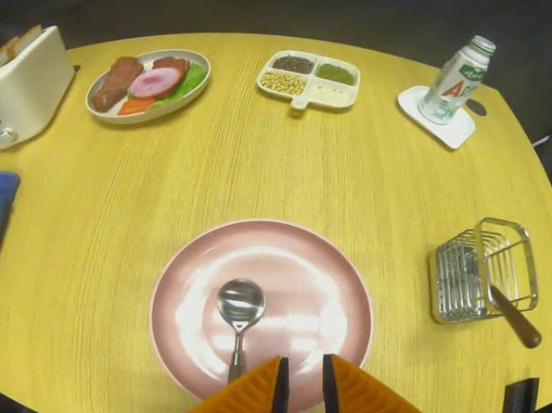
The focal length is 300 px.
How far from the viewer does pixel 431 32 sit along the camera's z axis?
0.480 meters

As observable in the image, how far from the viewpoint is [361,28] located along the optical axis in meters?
0.509

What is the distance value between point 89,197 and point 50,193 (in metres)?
0.072

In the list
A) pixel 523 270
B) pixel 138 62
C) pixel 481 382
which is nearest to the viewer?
pixel 481 382

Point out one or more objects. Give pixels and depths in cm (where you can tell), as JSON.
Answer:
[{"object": "wire cutlery holder", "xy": [483, 271]}, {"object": "bottle", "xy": [456, 80], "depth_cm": 36.5}, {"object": "white toaster", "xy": [19, 86]}, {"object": "pink plate", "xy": [302, 267], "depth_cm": 29.0}, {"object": "divided dish", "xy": [309, 78], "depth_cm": 45.0}, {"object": "metal spoon", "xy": [240, 304], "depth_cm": 25.4}]

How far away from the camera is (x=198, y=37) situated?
1.765 feet

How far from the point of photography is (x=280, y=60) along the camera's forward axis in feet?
1.573

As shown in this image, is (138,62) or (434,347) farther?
(138,62)

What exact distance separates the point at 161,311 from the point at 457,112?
0.584 meters

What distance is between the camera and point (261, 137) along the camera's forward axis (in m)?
0.388

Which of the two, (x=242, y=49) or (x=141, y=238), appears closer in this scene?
(x=141, y=238)

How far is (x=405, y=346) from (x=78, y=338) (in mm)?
342

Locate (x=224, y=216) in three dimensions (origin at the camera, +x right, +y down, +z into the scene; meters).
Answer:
(-0.056, 0.011, 0.321)

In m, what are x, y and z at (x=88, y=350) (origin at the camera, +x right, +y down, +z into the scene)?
(-0.196, 0.156, 0.232)

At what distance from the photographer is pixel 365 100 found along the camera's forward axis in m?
0.458

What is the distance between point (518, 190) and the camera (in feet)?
1.301

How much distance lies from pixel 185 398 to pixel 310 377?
0.120 metres

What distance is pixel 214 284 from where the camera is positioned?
0.900 ft
